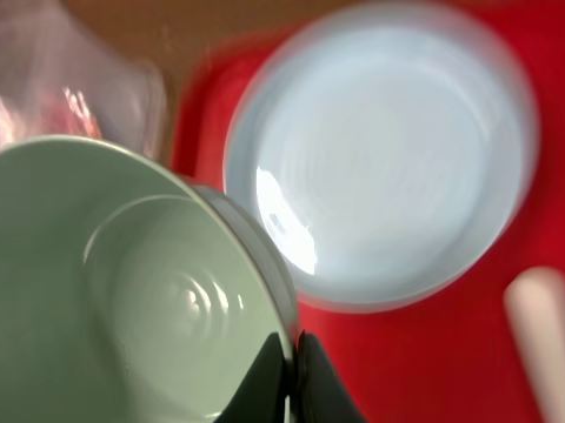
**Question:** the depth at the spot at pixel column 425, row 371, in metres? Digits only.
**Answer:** 0.194

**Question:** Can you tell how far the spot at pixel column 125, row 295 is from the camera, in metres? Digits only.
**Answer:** 0.139

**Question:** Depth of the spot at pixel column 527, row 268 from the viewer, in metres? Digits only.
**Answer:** 0.182

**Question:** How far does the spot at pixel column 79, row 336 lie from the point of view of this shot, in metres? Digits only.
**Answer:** 0.137

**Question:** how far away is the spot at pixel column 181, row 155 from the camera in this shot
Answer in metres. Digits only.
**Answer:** 0.284

